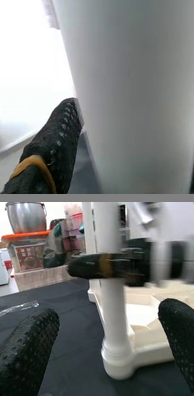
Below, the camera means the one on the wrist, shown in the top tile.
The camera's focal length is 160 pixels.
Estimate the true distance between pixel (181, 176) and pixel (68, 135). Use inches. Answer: 1.8
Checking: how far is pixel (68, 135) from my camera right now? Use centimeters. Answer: 6.5
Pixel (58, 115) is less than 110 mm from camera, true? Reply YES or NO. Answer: YES
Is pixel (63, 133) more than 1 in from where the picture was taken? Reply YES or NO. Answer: YES
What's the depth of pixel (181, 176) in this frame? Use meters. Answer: 0.059
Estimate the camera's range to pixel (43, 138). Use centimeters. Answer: 6.2
